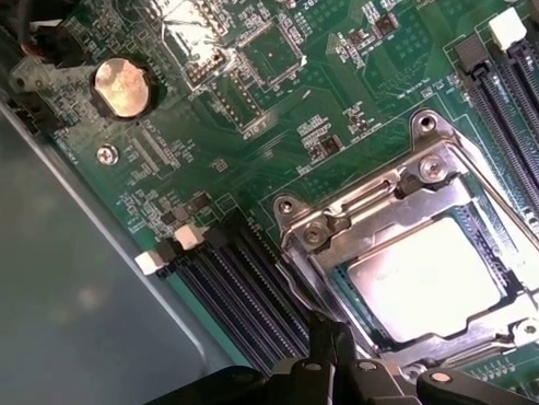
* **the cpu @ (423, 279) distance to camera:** 6 inches
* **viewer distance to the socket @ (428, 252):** 6 inches
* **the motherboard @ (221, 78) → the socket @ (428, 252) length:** 4 inches
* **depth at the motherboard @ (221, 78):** 6 inches
